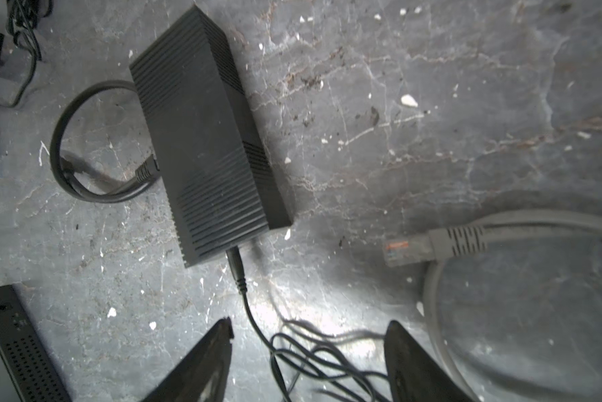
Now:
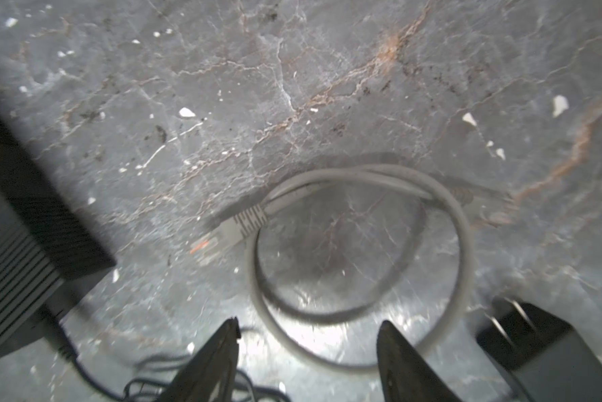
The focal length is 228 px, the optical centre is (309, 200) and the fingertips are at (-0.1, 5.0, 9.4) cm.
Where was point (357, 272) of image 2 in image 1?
[573, 350]
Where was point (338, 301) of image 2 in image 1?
[530, 370]
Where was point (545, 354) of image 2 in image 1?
out of view
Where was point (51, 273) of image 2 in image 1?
[261, 219]
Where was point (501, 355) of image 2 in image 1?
out of view
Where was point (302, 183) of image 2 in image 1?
[547, 221]
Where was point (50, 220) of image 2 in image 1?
[261, 169]
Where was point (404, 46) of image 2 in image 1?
out of view
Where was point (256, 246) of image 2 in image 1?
[446, 266]
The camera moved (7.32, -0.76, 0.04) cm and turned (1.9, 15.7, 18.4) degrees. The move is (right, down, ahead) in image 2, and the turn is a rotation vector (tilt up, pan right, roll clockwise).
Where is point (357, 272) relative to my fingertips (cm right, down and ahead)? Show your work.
Same point in image 1: (573, 350)
Lens distortion: small
With the camera's turn undone = (573, 350) rotated by (-1.9, -15.7, -18.4) degrees = (487, 261)
Shift in x = 487 - 357 = 130 px
Pixels from centre = 487 - 309 = 178 px
Depth = (focal length · move right - pixels from centre · move ahead) / shift = (228 · 7.32 - 178 · 0.04) / 130 = (1668.96 - 7.12) / 130 = 1661.84 / 130 = 12.8 cm
Right of the camera ≈ 2.7 cm
Down from the camera ≈ 3.8 cm
From the fingertips = (right, down, depth) - fingertips = (2.7, 3.8, 12.8) - (-0.1, 5.0, 9.4) = (2.8, -1.2, 3.4) cm
If I closed now, would that point be between the fingertips? no
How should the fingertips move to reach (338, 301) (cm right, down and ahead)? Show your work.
Same point in image 1: (530, 370)
Lens distortion: small
With the camera's turn undone = (530, 370) rotated by (-1.9, -15.7, -18.4) degrees = (468, 290)
Shift in x = 468 - 338 = 130 px
Pixels from centre = 468 - 309 = 159 px
Depth = (focal length · move right - pixels from centre · move ahead) / shift = (228 · 7.32 - 159 · 0.04) / 130 = (1668.96 - 6.36) / 130 = 1662.6 / 130 = 12.8 cm
Right of the camera ≈ 1.7 cm
Down from the camera ≈ 5.3 cm
From the fingertips = (right, down, depth) - fingertips = (1.7, 5.3, 12.8) - (-0.1, 5.0, 9.4) = (1.8, 0.3, 3.4) cm
If I closed now, would that point be between the fingertips? no
